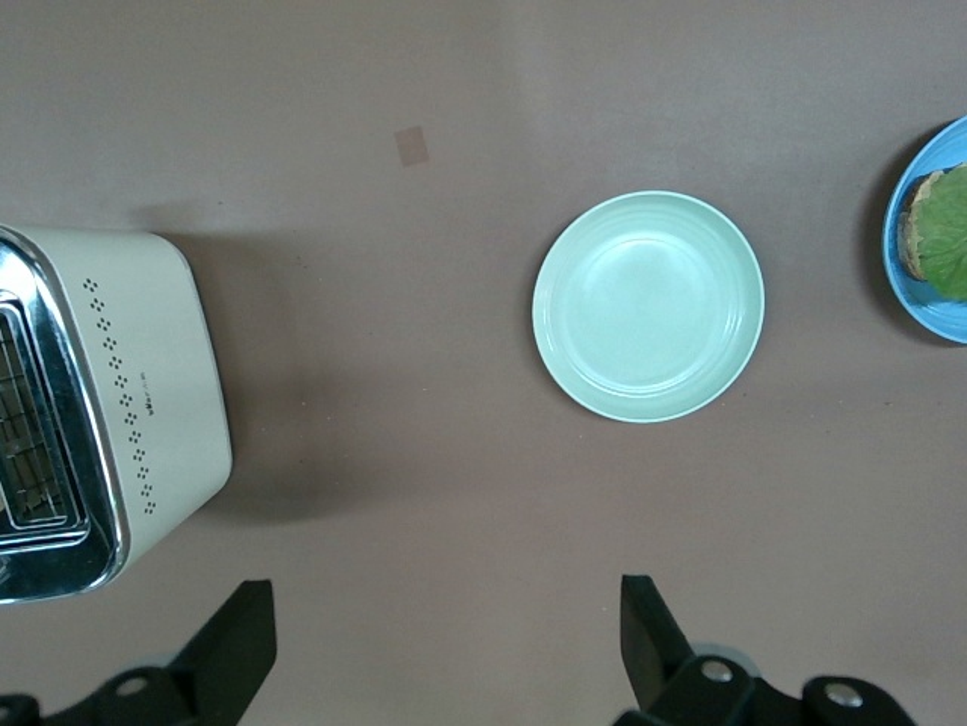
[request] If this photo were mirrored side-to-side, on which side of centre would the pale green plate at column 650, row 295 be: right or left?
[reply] left
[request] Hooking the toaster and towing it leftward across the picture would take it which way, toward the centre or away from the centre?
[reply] away from the centre
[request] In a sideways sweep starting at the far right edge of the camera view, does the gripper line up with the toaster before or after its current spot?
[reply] after
